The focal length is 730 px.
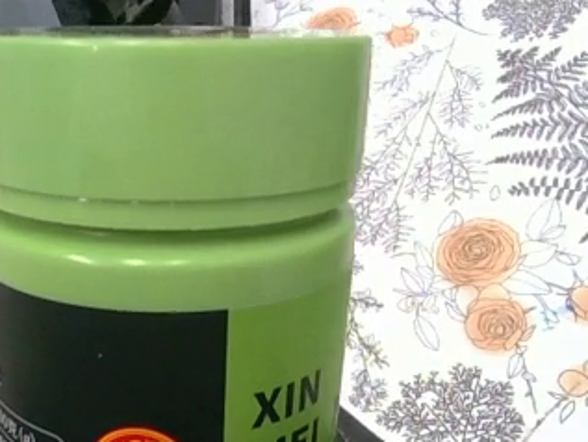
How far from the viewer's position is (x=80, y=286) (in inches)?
2.92

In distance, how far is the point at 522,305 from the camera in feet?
1.132

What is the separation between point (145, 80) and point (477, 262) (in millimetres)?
315

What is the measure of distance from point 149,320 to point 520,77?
15.36 inches

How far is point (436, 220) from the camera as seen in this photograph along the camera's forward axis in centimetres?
38.9

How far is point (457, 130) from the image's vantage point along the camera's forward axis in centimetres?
42.1

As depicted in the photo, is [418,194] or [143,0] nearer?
[418,194]

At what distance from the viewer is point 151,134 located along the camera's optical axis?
0.232 ft

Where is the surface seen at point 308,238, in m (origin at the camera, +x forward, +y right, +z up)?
(0.083, 0.001, -0.002)

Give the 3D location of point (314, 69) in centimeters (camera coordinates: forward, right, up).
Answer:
(7.8, 0.2, 1.5)

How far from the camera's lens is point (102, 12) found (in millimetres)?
433

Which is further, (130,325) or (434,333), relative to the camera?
(434,333)

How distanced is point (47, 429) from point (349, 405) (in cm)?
27.3

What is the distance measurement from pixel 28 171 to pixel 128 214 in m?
0.012

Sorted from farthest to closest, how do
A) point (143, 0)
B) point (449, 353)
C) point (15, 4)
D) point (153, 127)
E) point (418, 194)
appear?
point (15, 4), point (143, 0), point (418, 194), point (449, 353), point (153, 127)

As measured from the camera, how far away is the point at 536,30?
0.447m

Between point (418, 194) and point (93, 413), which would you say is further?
point (418, 194)

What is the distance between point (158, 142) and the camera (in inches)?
2.80

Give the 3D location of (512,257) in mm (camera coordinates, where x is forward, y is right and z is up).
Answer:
(362, 101, -18)

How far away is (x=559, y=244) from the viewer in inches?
14.11

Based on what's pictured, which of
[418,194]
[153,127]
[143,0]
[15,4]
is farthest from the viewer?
[15,4]

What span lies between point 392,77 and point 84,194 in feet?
1.341

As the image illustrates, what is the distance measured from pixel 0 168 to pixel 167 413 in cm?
3.2
